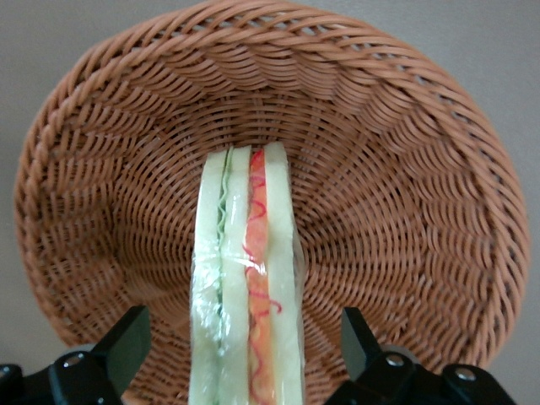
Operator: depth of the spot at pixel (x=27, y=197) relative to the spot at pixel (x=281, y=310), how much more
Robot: 34 mm
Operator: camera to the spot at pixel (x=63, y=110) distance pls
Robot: 161 mm
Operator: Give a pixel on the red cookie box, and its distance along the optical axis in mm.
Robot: This photo doesn't show any red cookie box.
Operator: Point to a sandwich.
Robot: (x=247, y=295)
